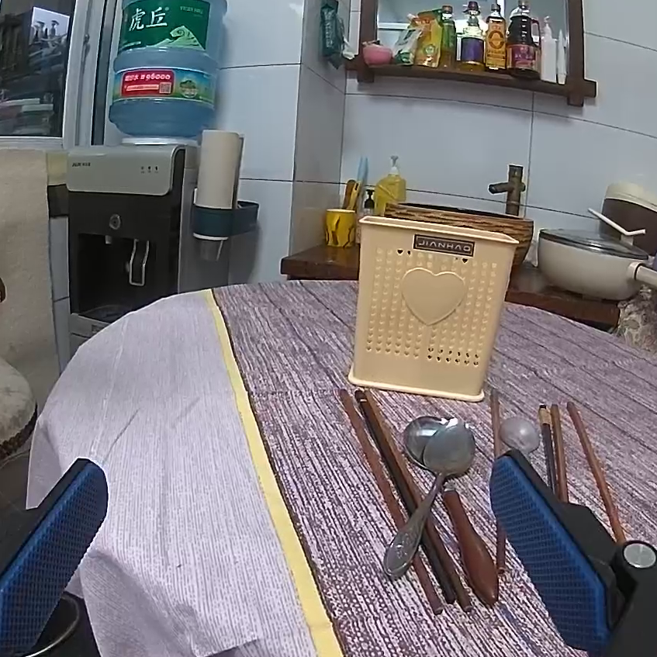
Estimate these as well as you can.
larger camera distance the cream perforated utensil holder at (431, 282) or the metal spoon at (444, 451)	cream perforated utensil holder
sensor-to-brown chopstick at (344, 398) distance (mm)	414
width across the cream perforated utensil holder at (431, 282) (mm)	129
